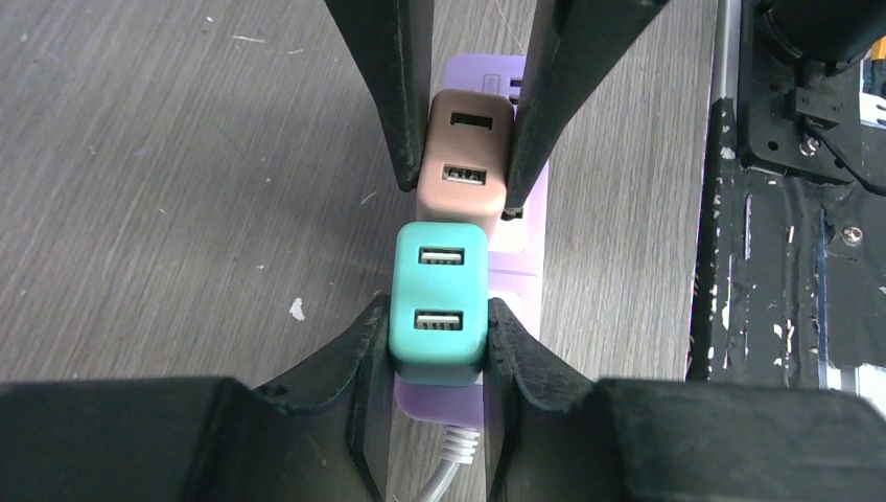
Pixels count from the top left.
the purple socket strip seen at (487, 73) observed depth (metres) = 0.196
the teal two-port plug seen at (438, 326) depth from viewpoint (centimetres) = 11.8
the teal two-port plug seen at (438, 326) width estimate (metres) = 0.025
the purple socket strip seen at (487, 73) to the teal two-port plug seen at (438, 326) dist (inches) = 5.0
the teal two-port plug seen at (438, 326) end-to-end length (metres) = 0.044
